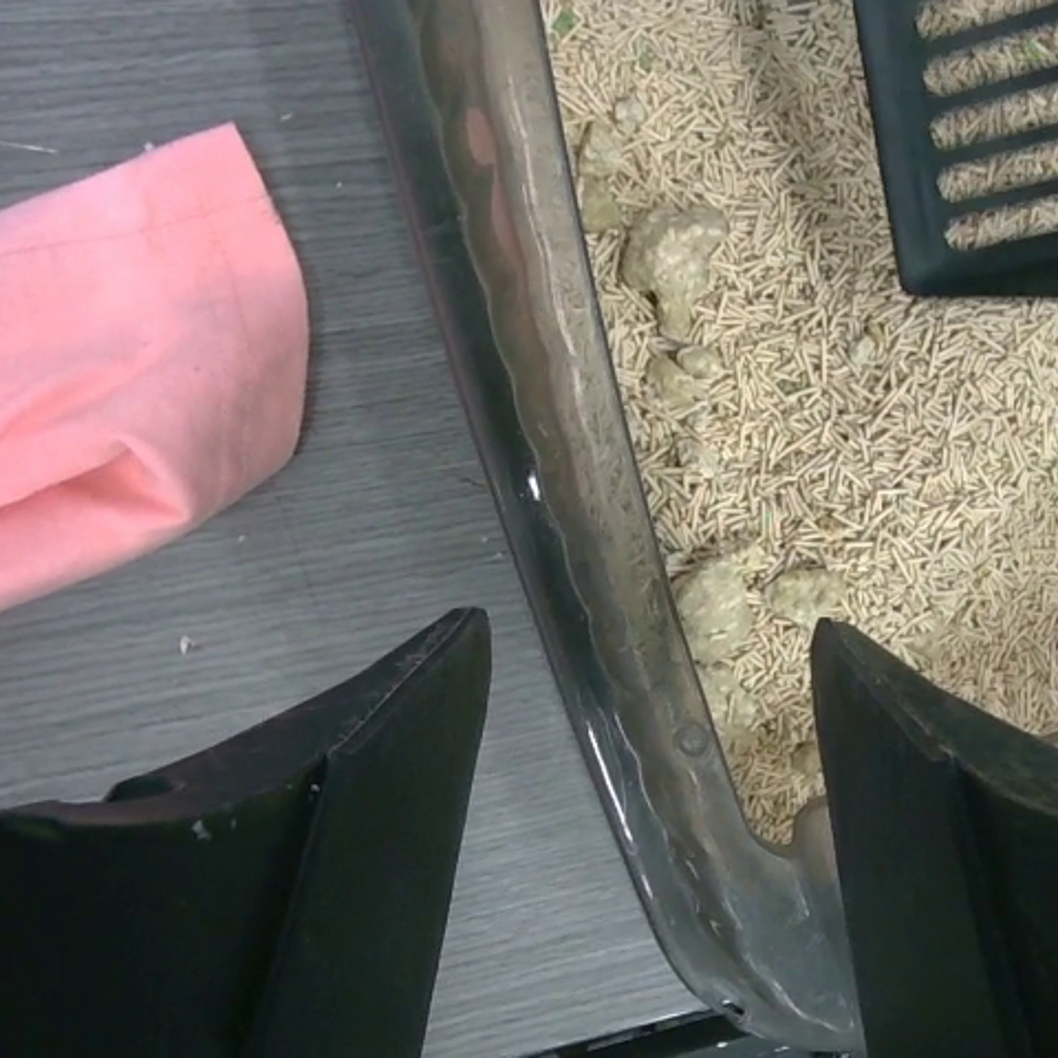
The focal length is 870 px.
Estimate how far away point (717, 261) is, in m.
0.243
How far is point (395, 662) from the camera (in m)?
0.116
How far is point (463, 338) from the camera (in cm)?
18.3
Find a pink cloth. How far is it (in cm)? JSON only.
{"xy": [133, 303], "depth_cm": 22.2}
